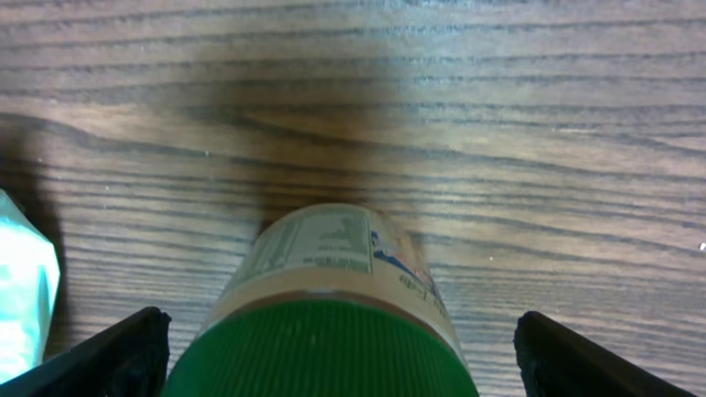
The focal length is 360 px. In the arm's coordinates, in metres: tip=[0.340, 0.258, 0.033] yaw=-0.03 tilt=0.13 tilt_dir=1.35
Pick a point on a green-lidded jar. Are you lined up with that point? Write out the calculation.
Green-lidded jar: at (329, 325)
Spot straight below the gripper: (347, 260)
Gap right in the picture ≈ -0.004 m
Gap up in the picture ≈ 0.022 m (measured parallel to the ground, though from here the point appears below the landing spot)
Picture right, in the arm's axes = (cos(yaw), sin(yaw)) = (cos(-0.03), sin(-0.03)) = (1.000, -0.030)
Picture up, in the arm's axes = (-sin(yaw), cos(yaw)) = (0.030, 1.000)
Move = gap right · picture right + gap up · picture up = -0.004 · (1.000, -0.030) + 0.022 · (0.030, 1.000) = (-0.003, 0.022) m
New position = tip + move = (0.340, 0.258) + (-0.003, 0.022) = (0.337, 0.280) m
Length of the move = √((-0.003)² + 0.022²) = 0.022 m
Lined up (within 0.02 m)? 0.022 ≥ 0.02, so no
